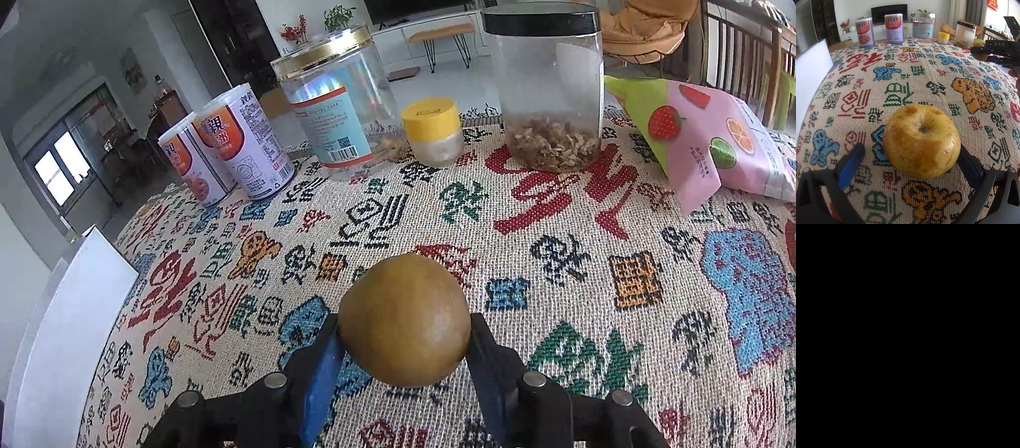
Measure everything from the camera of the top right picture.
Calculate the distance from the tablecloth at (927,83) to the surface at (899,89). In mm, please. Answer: 49 millimeters
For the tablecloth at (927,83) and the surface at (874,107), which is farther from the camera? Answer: the tablecloth at (927,83)
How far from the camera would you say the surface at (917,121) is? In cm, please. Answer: 7.7 centimeters
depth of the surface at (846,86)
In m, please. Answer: 0.179 meters
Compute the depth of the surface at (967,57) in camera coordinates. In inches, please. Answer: 10.7 inches
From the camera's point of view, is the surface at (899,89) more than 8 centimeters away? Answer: yes
